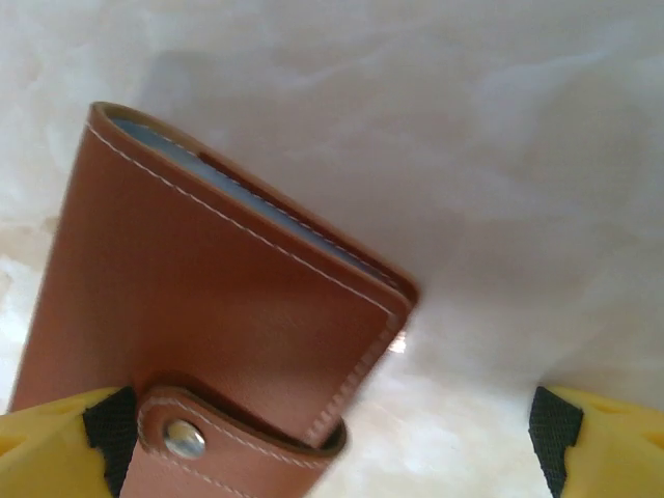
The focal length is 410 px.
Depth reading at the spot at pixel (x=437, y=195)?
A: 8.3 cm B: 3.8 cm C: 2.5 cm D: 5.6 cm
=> A
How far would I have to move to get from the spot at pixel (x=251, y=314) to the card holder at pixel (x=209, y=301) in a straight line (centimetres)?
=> 0.9 cm.
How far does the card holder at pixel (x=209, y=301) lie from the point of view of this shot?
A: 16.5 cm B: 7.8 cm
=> B
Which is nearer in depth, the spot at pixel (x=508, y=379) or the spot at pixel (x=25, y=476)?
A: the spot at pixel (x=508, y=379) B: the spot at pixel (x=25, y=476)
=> B
